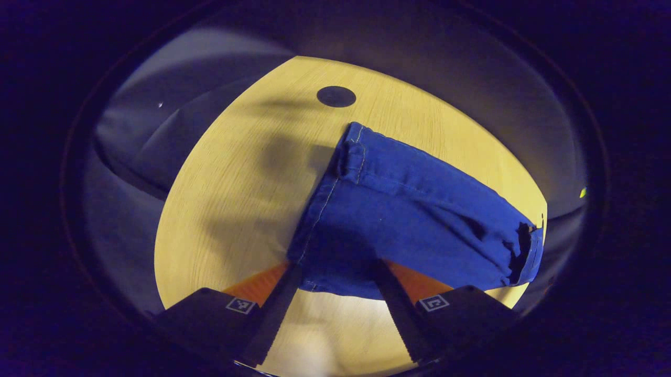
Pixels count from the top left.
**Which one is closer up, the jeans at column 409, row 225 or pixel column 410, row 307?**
Pixel column 410, row 307.

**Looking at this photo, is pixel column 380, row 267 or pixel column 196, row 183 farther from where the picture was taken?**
Pixel column 196, row 183.

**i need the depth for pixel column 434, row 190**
17.0 centimeters.

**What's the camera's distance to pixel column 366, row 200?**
17.1 centimeters.

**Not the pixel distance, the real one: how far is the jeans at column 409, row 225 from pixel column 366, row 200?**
5.7 centimeters.

